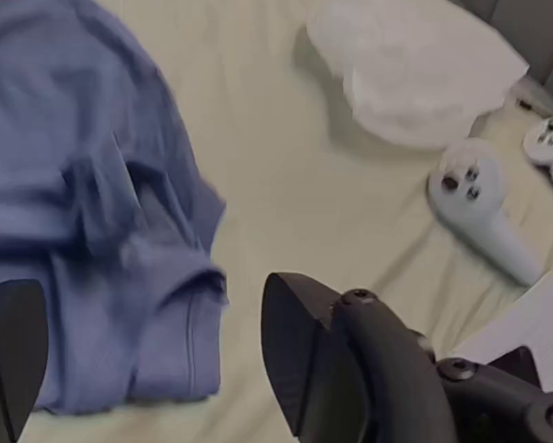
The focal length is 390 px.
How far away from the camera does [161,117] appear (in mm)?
279

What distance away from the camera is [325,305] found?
0.102 metres

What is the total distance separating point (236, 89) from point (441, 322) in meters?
0.255

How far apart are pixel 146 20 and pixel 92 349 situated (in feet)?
1.150

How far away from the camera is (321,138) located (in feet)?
1.085

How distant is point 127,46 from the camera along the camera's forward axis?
31.0 cm

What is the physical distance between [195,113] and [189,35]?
0.125 metres

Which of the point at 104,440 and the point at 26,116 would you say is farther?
the point at 26,116

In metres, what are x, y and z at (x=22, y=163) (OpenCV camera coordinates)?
(-0.175, -0.033, 0.231)

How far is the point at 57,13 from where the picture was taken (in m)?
0.305

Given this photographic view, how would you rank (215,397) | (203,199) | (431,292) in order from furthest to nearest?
1. (431,292)
2. (203,199)
3. (215,397)

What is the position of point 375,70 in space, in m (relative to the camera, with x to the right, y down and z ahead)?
(0.095, -0.128, 0.334)

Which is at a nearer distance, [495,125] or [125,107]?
[125,107]

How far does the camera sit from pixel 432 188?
0.323m

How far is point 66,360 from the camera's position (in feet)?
0.545

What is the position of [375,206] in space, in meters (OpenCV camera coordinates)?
(0.077, -0.009, 0.304)

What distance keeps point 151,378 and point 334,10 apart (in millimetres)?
363

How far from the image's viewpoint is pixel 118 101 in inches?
10.96

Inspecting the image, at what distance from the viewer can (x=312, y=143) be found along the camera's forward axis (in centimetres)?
32.4

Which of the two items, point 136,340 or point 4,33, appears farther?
point 4,33

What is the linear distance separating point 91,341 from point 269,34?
369 millimetres

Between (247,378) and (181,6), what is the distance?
1.322ft

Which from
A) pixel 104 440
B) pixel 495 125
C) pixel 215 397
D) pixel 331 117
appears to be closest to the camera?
pixel 104 440
